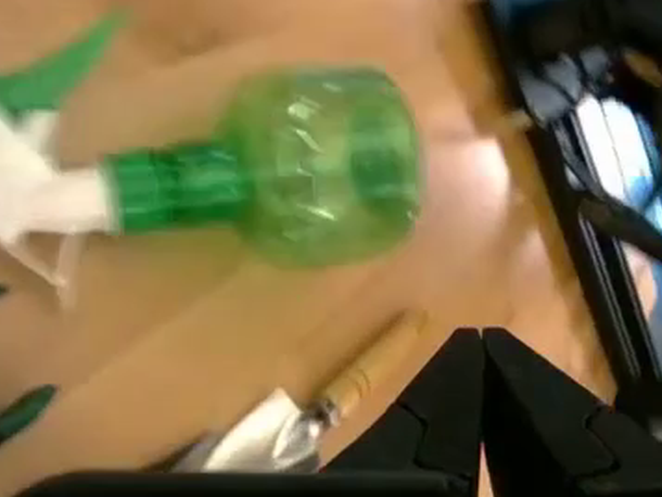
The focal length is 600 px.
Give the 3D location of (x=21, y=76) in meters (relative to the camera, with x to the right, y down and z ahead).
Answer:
(-0.101, -0.057, 0.215)

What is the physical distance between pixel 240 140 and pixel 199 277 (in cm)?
7.0

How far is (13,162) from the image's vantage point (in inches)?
8.32

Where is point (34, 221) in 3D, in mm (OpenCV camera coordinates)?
(-98, -9, 216)

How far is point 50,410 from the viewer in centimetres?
22.7

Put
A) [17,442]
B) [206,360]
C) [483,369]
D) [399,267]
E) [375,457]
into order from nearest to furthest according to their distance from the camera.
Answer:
[375,457] → [483,369] → [17,442] → [206,360] → [399,267]

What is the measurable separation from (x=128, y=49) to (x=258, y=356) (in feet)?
0.474

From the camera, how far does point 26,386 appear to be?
0.731 feet

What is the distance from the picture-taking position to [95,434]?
23.5 cm

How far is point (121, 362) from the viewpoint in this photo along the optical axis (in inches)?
9.67

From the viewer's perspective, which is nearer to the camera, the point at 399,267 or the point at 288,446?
the point at 288,446

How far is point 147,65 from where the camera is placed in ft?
0.879

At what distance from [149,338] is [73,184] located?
7.0cm

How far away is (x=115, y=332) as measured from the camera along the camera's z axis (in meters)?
0.245

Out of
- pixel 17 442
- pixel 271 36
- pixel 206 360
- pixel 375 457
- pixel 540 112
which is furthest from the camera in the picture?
pixel 540 112

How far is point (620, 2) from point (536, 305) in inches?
9.20

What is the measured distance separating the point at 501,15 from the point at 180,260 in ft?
1.064

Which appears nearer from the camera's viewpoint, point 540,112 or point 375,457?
point 375,457

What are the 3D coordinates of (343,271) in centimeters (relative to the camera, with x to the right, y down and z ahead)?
(0.8, 1.3, 33.1)

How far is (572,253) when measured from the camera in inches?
20.49

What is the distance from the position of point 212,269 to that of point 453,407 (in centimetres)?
21.7

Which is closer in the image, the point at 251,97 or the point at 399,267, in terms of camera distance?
the point at 251,97

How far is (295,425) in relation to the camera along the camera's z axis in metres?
0.288
